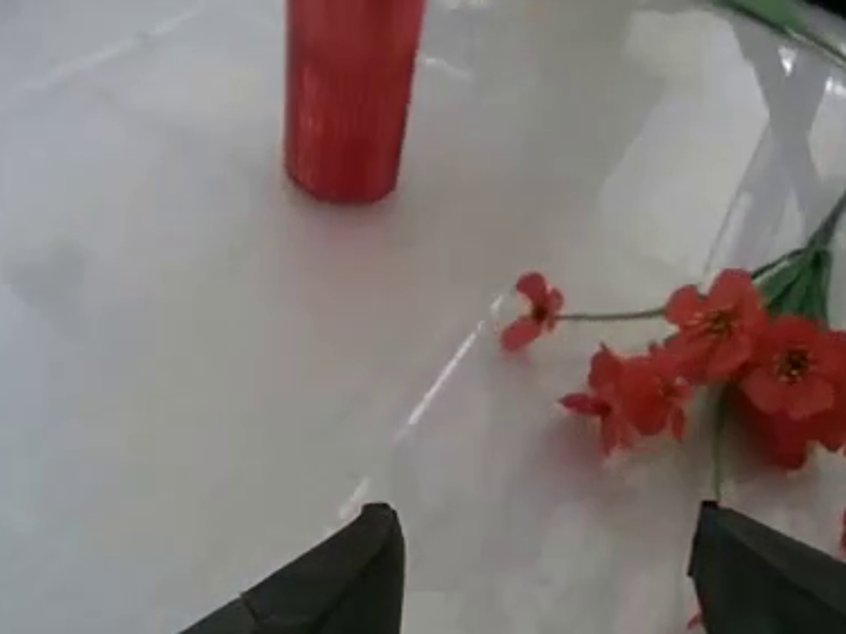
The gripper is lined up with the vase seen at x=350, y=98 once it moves 3 in left and 3 in up.
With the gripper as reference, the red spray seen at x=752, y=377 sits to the right.
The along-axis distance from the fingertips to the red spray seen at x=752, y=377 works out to 5 in.
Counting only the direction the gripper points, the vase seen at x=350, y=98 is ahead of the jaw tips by 8 in.
